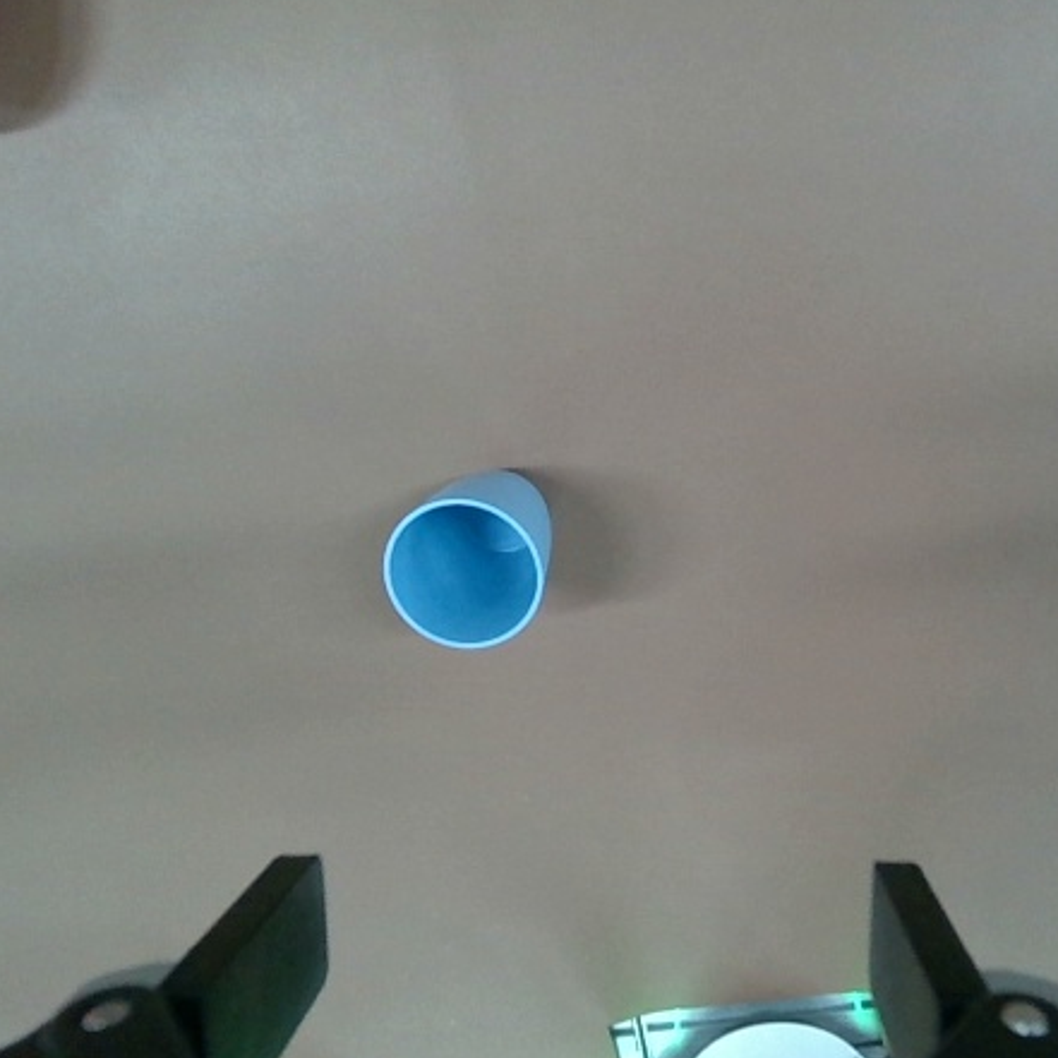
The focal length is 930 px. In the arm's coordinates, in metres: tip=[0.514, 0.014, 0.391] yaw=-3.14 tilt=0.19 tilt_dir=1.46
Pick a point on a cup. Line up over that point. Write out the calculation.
Cup: pixel (466, 560)
Where the gripper would land: (656, 445)
Gap right in the picture ≈ -0.107 m
Gap up in the picture ≈ -0.058 m
Picture right, in the arm's axes = (cos(yaw), sin(yaw)) = (cos(-3.14), sin(-3.14)) = (-1.000, -0.002)
Picture up, in the arm's axes = (-sin(yaw), cos(yaw)) = (0.002, -1.000)
Move = gap right * picture right + gap up * picture up = -0.107 * (-1.000, -0.002) + (-0.058) * (0.002, -1.000) = (0.107, 0.058) m
Goal = tip + move = (0.514, 0.014) + (0.107, 0.058) = (0.621, 0.072) m
Distance to move = sqrt(0.107^2 + 0.058^2) = 0.122 m
Lined up already (within 0.02 m)? 0.122 >= 0.02, so no
